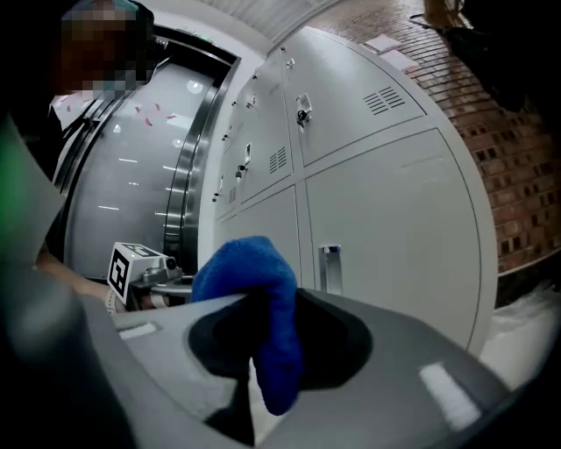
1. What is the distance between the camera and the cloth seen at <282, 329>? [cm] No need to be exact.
about 8 cm
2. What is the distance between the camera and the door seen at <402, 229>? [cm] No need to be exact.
about 14 cm
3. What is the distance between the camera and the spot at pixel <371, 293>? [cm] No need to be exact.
about 16 cm
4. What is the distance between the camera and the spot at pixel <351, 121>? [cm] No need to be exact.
about 21 cm
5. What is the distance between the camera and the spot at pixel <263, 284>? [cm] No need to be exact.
about 8 cm
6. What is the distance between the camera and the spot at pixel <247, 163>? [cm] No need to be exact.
about 49 cm
